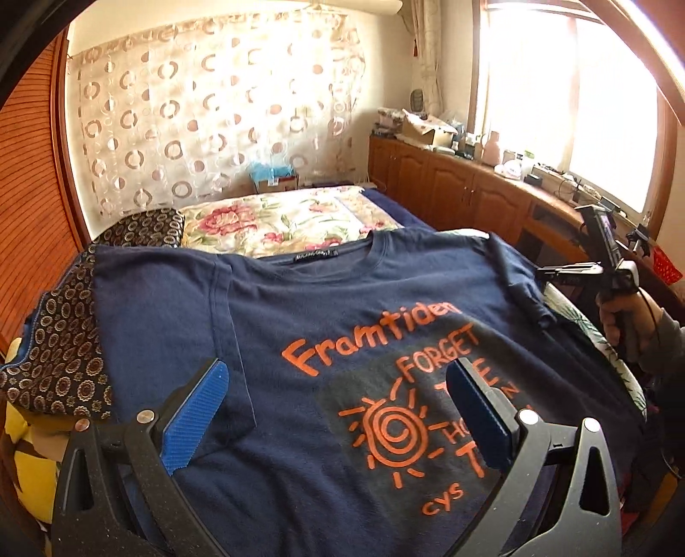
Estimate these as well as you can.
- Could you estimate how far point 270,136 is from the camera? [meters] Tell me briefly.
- Point 270,136 is at a depth of 1.70 m.
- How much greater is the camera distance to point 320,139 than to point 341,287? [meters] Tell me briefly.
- The distance from the camera to point 320,139 exceeds that to point 341,287 by 1.54 m.
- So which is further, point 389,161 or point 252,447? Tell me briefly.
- In this photo, of point 389,161 and point 252,447, the more distant one is point 389,161.
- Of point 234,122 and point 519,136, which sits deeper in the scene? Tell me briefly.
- Of the pair point 234,122 and point 519,136, the one farther out is point 234,122.
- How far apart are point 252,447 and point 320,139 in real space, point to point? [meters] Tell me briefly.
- distance from point 252,447 to point 320,139 is roughly 2.12 m
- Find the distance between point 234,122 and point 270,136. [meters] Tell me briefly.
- Measured point to point, point 234,122 and point 270,136 are 0.30 m apart.
